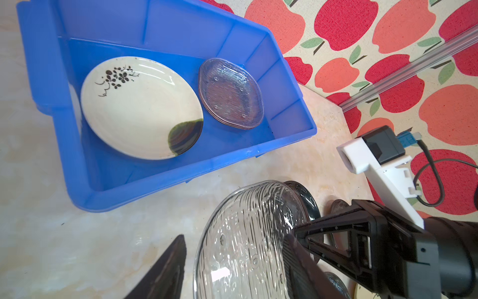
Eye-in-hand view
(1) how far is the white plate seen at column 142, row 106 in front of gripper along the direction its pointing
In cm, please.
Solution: roughly 18.1 cm
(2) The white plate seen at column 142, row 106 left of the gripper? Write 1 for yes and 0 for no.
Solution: 1
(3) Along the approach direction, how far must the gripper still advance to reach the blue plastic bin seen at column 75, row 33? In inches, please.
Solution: roughly 7.7 in
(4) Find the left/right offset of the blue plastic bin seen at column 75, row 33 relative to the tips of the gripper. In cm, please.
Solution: left 20.4 cm
